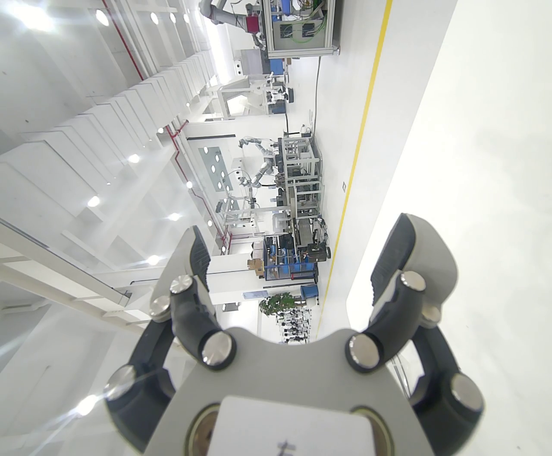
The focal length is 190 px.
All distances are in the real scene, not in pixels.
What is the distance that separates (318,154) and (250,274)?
13.203ft

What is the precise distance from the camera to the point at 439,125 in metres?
0.275

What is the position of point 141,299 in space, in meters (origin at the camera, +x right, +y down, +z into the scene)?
(-3.505, 1.988, 4.458)

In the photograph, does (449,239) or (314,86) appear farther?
(314,86)

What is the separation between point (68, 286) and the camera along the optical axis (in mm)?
3441

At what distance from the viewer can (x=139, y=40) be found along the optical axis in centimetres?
365.0

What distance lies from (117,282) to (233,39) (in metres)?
6.592

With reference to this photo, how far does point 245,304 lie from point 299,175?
5269mm

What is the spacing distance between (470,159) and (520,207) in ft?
0.252

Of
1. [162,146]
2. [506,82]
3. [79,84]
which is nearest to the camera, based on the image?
[506,82]

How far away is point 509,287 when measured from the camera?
0.640ft

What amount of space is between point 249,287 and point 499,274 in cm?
605.0

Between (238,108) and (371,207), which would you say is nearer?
(371,207)

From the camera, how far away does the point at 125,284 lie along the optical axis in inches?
176.11

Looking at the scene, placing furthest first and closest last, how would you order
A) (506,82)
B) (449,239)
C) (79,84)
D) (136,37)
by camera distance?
(136,37)
(79,84)
(449,239)
(506,82)

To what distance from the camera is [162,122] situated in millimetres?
4037

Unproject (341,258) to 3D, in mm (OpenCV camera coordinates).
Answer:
(833, 772, 3286)

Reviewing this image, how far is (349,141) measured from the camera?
2.480 metres

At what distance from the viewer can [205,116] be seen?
5841 millimetres

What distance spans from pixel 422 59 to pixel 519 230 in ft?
5.017

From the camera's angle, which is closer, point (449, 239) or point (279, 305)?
point (449, 239)

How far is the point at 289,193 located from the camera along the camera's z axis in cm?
428.3

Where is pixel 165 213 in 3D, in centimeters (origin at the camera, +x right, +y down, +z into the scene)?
(-352.7, 0.8, 532.1)
